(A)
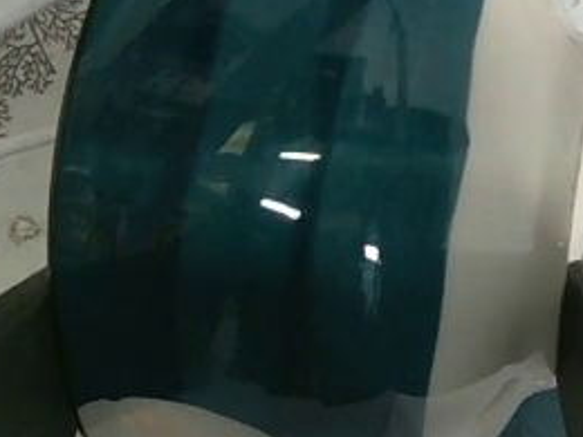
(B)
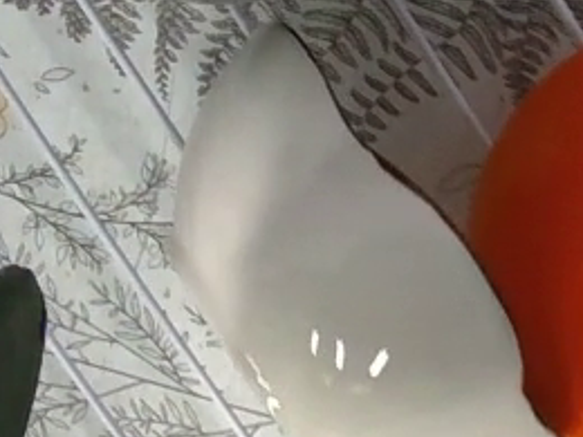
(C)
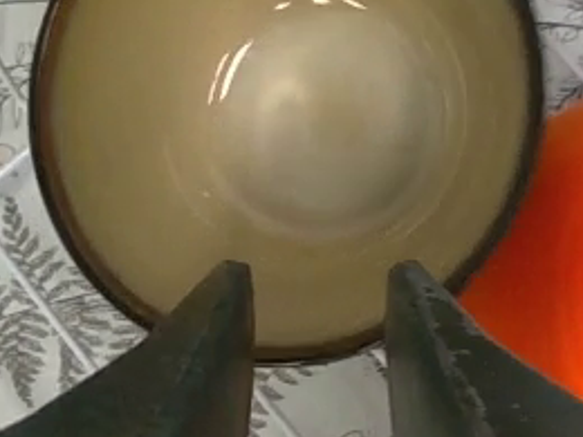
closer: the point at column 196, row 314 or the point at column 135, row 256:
The point at column 196, row 314
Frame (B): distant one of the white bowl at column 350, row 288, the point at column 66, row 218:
The point at column 66, row 218
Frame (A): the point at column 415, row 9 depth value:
0.119 metres
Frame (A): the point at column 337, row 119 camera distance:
0.115 metres
